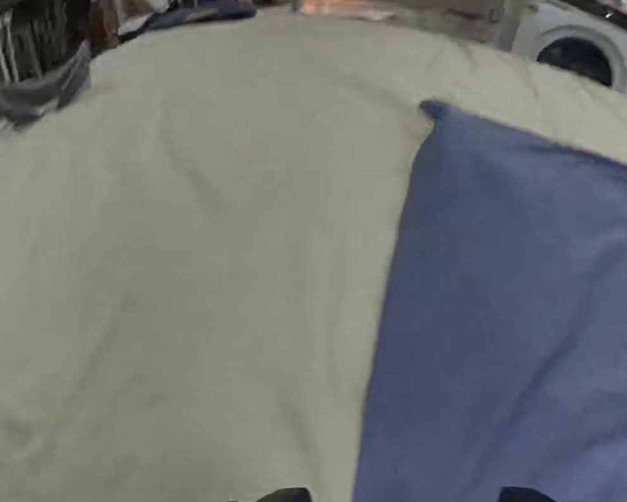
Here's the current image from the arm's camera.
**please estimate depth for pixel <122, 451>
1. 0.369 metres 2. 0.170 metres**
2.

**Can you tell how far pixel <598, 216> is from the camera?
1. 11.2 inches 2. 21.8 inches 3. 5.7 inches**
1.

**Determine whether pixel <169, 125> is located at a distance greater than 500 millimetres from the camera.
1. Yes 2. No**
2.

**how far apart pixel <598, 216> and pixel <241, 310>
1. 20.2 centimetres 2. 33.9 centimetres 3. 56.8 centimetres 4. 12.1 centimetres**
2.

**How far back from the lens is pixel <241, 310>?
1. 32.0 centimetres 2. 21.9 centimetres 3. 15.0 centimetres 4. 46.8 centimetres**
2.

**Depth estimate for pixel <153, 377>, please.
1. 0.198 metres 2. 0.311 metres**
1.

